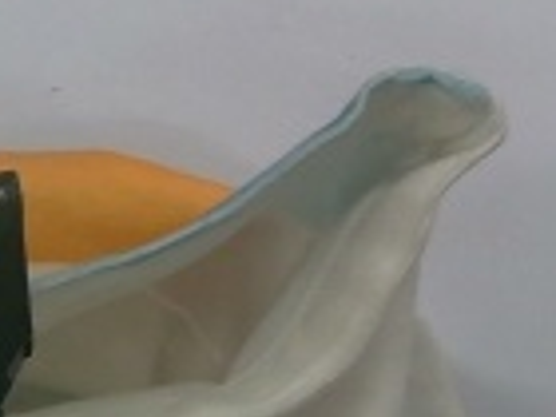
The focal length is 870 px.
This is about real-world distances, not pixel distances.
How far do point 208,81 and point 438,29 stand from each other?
0.259ft

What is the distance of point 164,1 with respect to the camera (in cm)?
31.4

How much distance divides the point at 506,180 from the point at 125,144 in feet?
0.40

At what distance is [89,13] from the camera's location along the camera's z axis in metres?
0.32

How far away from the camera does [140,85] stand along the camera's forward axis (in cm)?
29.5

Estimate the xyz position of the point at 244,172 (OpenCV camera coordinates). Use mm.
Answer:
(-11, -11, 270)

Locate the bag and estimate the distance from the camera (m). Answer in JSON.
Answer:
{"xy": [411, 129], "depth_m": 0.151}

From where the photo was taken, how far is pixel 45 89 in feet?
0.98

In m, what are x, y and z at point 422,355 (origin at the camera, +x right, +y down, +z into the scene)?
(0.036, 0.037, 0.219)

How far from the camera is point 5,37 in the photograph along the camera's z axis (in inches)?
12.45

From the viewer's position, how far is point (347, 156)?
0.504 ft

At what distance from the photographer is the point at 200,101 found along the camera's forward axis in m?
0.29

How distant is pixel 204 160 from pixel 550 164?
4.13 inches

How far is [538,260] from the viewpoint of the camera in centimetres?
24.1
